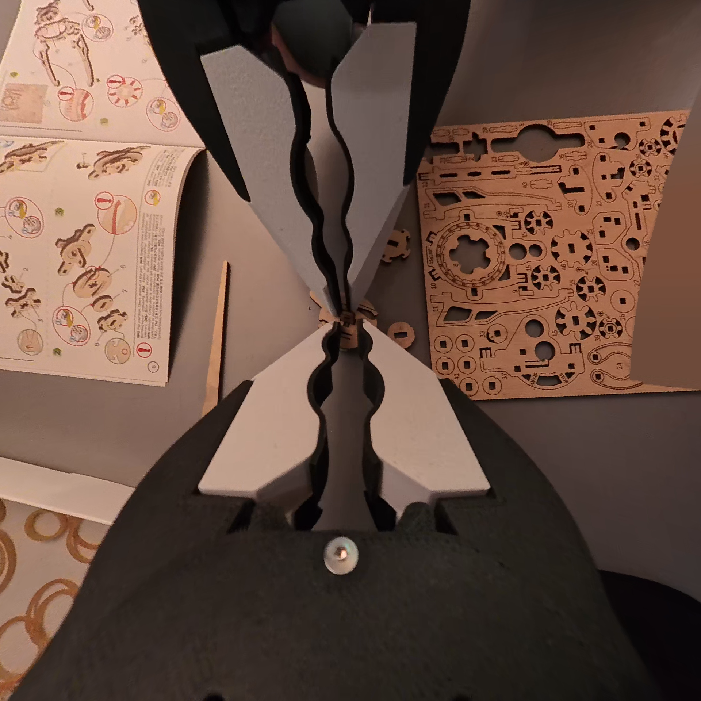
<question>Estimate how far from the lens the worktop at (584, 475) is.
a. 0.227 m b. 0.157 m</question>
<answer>b</answer>
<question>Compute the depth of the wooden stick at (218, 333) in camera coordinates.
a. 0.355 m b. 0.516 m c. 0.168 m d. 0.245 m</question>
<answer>c</answer>
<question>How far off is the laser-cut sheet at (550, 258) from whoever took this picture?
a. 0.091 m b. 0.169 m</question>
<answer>b</answer>
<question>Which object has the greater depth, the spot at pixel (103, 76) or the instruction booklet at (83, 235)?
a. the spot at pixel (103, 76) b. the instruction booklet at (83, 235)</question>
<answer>a</answer>
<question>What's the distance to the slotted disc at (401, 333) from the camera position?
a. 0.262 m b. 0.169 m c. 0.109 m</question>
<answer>b</answer>
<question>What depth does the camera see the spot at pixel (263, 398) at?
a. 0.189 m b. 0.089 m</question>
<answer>b</answer>
